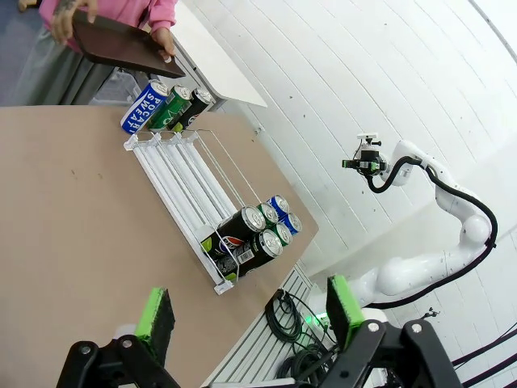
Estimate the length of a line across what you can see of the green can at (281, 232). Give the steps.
True size ≈ 5.2 cm
Edges: (274, 224), (290, 242)
Size in pixels = √((290 − 274)² + (242 − 224)²) = 24 px
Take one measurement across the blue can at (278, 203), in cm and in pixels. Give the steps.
True size ≈ 5.0 cm
Edges: (273, 196), (286, 214)
Size in pixels = √((286 − 273)² + (214 − 196)²) = 22 px
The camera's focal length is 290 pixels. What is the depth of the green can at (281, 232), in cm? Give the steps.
Distance = focal length × true size ÷ size in pixels = 290 × 5.2 ÷ 24 = 62.8 cm
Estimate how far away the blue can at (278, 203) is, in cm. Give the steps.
Distance = focal length × true size ÷ size in pixels = 290 × 5.0 ÷ 22 = 65.9 cm
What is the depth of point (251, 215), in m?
0.54
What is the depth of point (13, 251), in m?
0.29
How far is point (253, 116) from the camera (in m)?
2.26
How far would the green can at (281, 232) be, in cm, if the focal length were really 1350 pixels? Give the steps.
Distance = focal length × true size ÷ size in pixels = 1350 × 5.2 ÷ 24 = 292.5 cm
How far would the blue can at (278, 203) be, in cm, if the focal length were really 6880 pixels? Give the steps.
Distance = focal length × true size ÷ size in pixels = 6880 × 5.0 ÷ 22 = 1563.6 cm
